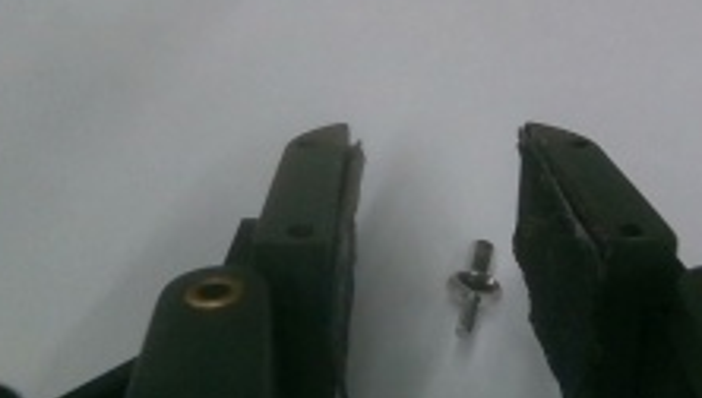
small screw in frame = yes
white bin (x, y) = not found
